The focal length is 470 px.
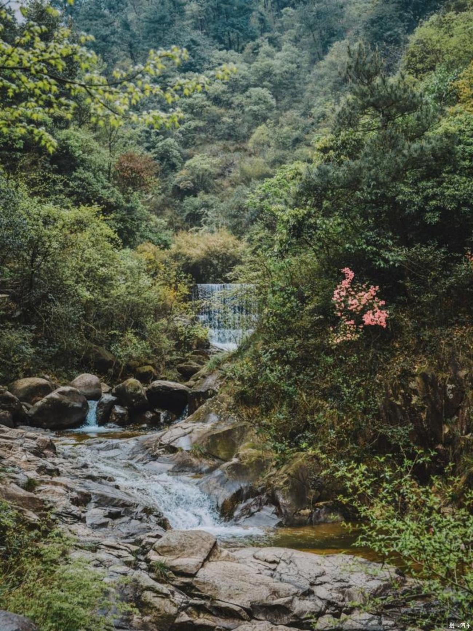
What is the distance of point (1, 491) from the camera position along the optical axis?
574cm

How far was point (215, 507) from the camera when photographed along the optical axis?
8133 mm

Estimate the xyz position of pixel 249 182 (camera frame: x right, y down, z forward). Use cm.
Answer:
(101, -1045, 3716)

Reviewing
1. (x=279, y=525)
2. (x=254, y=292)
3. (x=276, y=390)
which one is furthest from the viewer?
(x=254, y=292)

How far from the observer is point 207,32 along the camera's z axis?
2111 inches

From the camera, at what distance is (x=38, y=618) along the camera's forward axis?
11.5 feet

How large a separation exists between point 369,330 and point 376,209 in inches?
103

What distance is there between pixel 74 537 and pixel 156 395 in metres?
9.57

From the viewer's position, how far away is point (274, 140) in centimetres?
3844

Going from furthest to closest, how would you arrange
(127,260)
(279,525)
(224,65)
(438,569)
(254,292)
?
(127,260) > (254,292) > (279,525) > (224,65) > (438,569)

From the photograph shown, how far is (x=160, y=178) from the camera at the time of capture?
38.2m

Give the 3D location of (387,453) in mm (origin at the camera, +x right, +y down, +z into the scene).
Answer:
(2657, 2430, 8344)

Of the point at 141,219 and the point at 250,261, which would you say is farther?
the point at 141,219

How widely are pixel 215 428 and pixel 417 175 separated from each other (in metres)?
6.91

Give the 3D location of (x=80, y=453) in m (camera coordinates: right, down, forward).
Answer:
(-3.40, 2.99, 10.30)

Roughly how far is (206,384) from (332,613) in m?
9.03

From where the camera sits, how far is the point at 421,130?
34.7ft

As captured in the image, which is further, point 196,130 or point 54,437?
point 196,130

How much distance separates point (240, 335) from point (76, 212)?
7.38 meters

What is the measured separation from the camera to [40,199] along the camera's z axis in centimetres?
1830

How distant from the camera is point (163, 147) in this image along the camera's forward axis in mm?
39031

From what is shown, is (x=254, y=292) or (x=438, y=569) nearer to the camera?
(x=438, y=569)

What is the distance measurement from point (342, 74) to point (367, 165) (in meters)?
3.49
